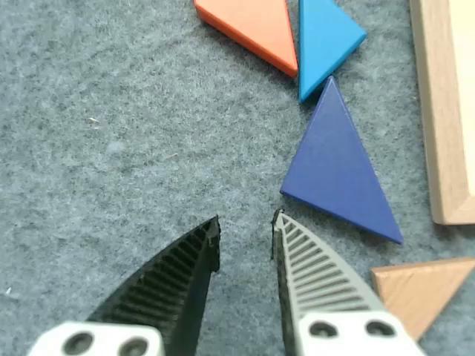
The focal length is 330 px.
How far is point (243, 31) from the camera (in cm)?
12.8
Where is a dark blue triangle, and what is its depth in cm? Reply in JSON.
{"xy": [330, 176], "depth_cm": 12.2}
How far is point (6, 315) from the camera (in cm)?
14.5
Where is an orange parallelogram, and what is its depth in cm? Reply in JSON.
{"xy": [257, 24], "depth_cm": 12.8}
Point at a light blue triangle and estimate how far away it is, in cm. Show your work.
Position in the image: (330, 35)
Opposite edges: (300, 50), (353, 51)
Apparent span = sqrt((353 - 300)^2 + (51 - 50)^2) = 53 px
True span ≈ 2.0 cm
Distance from the camera = focal length * true span / apparent span = 330 * 2.0 / 53 = 12.5 cm
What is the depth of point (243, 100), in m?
0.138
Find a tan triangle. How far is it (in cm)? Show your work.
Position in the image: (414, 291)
Opposite edges: (422, 262), (430, 325)
Apparent span = sqrt((430 - 422)^2 + (325 - 262)^2) = 64 px
True span ≈ 2.1 cm
Distance from the camera = focal length * true span / apparent span = 330 * 2.1 / 64 = 10.8 cm
